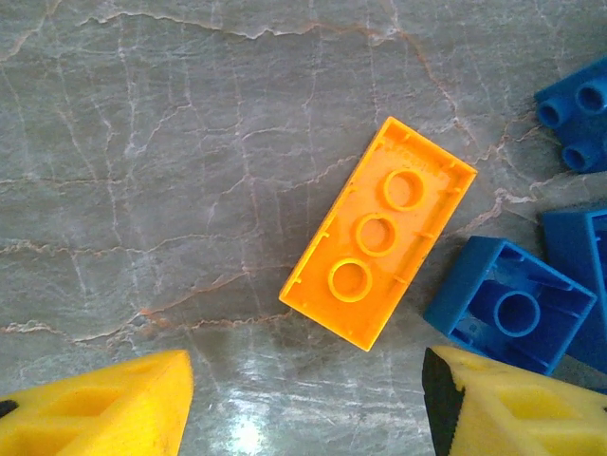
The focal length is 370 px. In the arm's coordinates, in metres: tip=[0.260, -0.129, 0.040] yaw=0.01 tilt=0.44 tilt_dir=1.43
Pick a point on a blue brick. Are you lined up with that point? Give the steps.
Blue brick: pixel (507, 299)
Spot straight below the gripper: (298, 331)
Error right in the picture ≈ 0.063 m
Error up in the picture ≈ 0.012 m
Picture right, in the arm's axes = (cos(yaw), sin(yaw)) = (cos(0.01), sin(0.01)) = (1.000, 0.010)
Picture up, in the arm's axes = (-sin(yaw), cos(yaw)) = (-0.010, 1.000)
Move = error right * picture right + error up * picture up = 0.063 * (1.000, 0.010) + 0.012 * (-0.010, 1.000) = (0.063, 0.013) m
Goal = tip + move = (0.260, -0.129) + (0.063, 0.013) = (0.323, -0.116) m
Length of the move = sqrt(0.063^2 + 0.013^2) = 0.064 m
Lined up (within 0.02 m)? 0.064 >= 0.02, so no
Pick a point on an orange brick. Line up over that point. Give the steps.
Orange brick: pixel (379, 233)
Spot straight below the gripper: (298, 331)
Error right in the picture ≈ 0.024 m
Error up in the picture ≈ 0.033 m
Picture right, in the arm's axes = (cos(yaw), sin(yaw)) = (cos(0.01), sin(0.01)) = (1.000, 0.010)
Picture up, in the arm's axes = (-sin(yaw), cos(yaw)) = (-0.010, 1.000)
Move = error right * picture right + error up * picture up = 0.024 * (1.000, 0.010) + 0.033 * (-0.010, 1.000) = (0.024, 0.033) m
Goal = tip + move = (0.260, -0.129) + (0.024, 0.033) = (0.284, -0.096) m
Length of the move = sqrt(0.024^2 + 0.033^2) = 0.041 m
Already lined up (within 0.02 m)? 0.041 >= 0.02, so no
